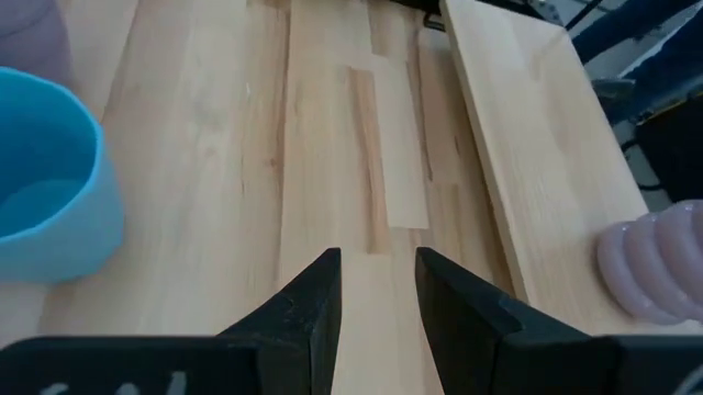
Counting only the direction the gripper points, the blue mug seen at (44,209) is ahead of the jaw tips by 11 centimeters.
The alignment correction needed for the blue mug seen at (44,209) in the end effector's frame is 21 centimeters to the left and 3 centimeters down.
